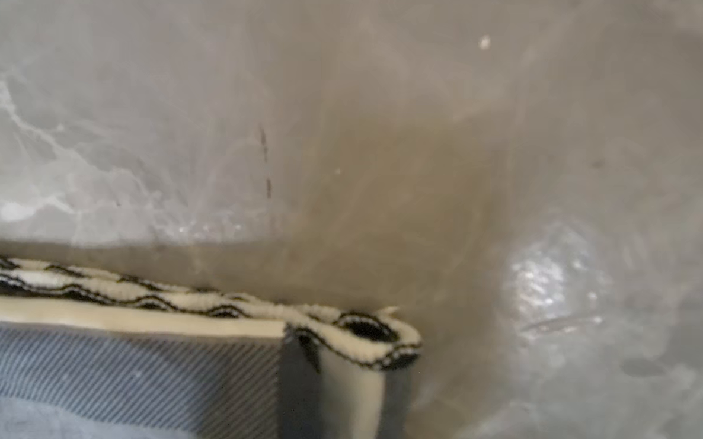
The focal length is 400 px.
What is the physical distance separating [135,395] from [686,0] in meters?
0.113

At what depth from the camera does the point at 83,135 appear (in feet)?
0.252

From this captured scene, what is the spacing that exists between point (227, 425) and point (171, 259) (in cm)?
3.6

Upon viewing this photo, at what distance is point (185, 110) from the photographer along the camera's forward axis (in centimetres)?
7.4

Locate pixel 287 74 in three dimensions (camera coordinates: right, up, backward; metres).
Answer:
(-0.012, 0.024, -0.071)

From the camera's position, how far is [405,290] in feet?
0.268

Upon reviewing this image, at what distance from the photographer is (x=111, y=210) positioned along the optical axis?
3.20 inches

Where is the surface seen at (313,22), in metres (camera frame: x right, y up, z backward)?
(-0.007, 0.031, -0.069)

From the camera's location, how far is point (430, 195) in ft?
0.249

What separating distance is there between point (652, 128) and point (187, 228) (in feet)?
0.271

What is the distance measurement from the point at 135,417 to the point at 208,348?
2.9 centimetres

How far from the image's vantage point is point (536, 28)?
6.8cm

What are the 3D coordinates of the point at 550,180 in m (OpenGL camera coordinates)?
(0.032, 0.006, -0.074)

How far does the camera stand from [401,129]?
7.3 centimetres

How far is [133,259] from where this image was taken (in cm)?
8.4

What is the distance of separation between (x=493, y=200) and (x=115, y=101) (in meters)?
0.074

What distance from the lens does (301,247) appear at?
81mm

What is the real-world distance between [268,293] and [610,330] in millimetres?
65
